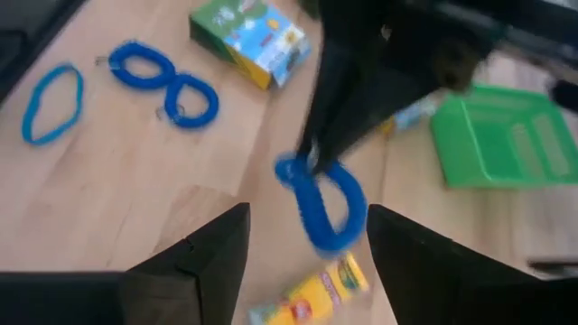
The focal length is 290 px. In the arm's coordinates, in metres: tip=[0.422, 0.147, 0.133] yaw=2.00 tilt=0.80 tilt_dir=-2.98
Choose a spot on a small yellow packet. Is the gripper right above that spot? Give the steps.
Small yellow packet: pixel (310, 302)
Where the gripper would land: (309, 218)
Offset right in the picture ~ 0.042 m
Offset up in the picture ~ -0.035 m
Picture right, in the arm's axes = (cos(yaw), sin(yaw)) = (cos(2.00), sin(2.00)) = (-0.416, 0.909)
Picture up, in the arm's axes = (-sin(yaw), cos(yaw)) = (-0.909, -0.416)
Move = offset right * picture right + offset up * picture up = 0.042 * (-0.416, 0.909) + (-0.035) * (-0.909, -0.416) = (0.014, 0.053) m
Goal = tip + move = (0.422, 0.147) + (0.014, 0.053) = (0.436, 0.200) m
Distance to move = sqrt(0.014**2 + 0.053**2) = 0.055 m
Lined up (within 0.02 m)? 0.055 >= 0.02, so no
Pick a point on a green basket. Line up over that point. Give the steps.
Green basket: pixel (504, 141)
Where the gripper would land: (309, 218)
Offset right in the picture ~ 0.320 m
Offset up in the picture ~ 0.152 m
Picture right, in the arm's axes = (cos(yaw), sin(yaw)) = (cos(2.00), sin(2.00)) = (-0.416, 0.909)
Picture up, in the arm's axes = (-sin(yaw), cos(yaw)) = (-0.909, -0.416)
Move = offset right * picture right + offset up * picture up = 0.320 * (-0.416, 0.909) + 0.152 * (-0.909, -0.416) = (-0.271, 0.228) m
Goal = tip + move = (0.422, 0.147) + (-0.271, 0.228) = (0.151, 0.375) m
Distance to move = sqrt((-0.271)**2 + 0.228**2) = 0.354 m
Already lined up (within 0.02 m)? 0.354 >= 0.02, so no
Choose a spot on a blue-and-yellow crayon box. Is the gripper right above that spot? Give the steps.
Blue-and-yellow crayon box: pixel (241, 28)
Where the gripper would land: (309, 218)
Offset right in the picture ~ -0.027 m
Offset up in the picture ~ 0.212 m
Picture right, in the arm's axes = (cos(yaw), sin(yaw)) = (cos(2.00), sin(2.00)) = (-0.416, 0.909)
Picture up, in the arm's axes = (-sin(yaw), cos(yaw)) = (-0.909, -0.416)
Move = offset right * picture right + offset up * picture up = -0.027 * (-0.416, 0.909) + 0.212 * (-0.909, -0.416) = (-0.181, -0.113) m
Goal = tip + move = (0.422, 0.147) + (-0.181, -0.113) = (0.241, 0.034) m
Distance to move = sqrt((-0.181)**2 + (-0.113)**2) = 0.213 m
Lined up (within 0.02 m)? 0.213 >= 0.02, so no
